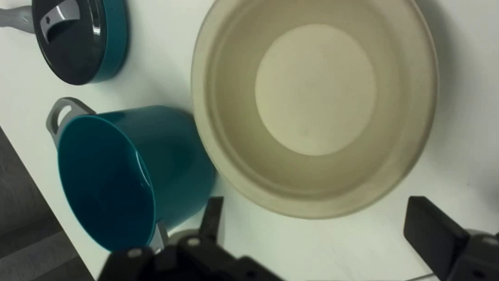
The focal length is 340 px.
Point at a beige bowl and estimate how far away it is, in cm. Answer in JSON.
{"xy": [314, 83], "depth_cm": 23.0}
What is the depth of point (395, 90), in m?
0.183
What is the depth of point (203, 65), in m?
0.234
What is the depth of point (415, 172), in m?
0.213
